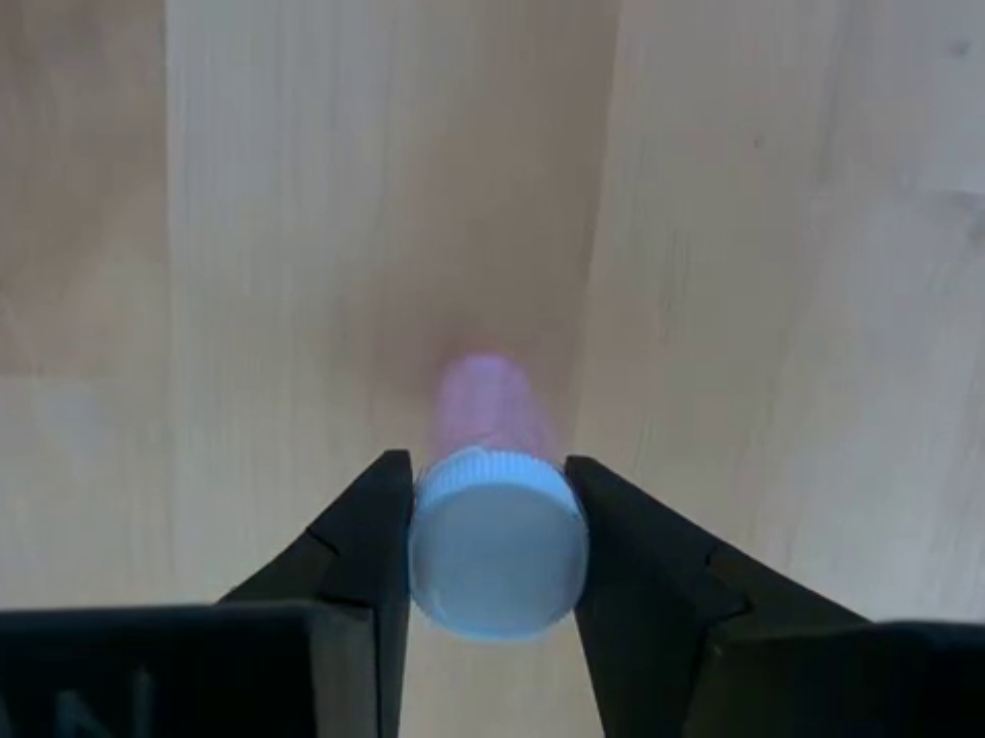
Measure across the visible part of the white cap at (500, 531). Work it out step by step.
Physical size: about 2.5 cm
Edge pixels: (488, 638), (509, 452)
Size in the image = sqrt((509 - 488)^2 + (638 - 452)^2) = 187 px
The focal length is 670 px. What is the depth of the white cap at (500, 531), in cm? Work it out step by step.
Distance = focal length * physical size / size in the image = 670 * 2.5 / 187 = 9.0 cm
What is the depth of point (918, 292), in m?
0.151
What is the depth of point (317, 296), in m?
0.149
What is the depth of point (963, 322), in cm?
15.2
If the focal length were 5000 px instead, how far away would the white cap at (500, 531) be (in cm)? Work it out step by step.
Distance = focal length * physical size / size in the image = 5000 * 2.5 / 187 = 66.8 cm
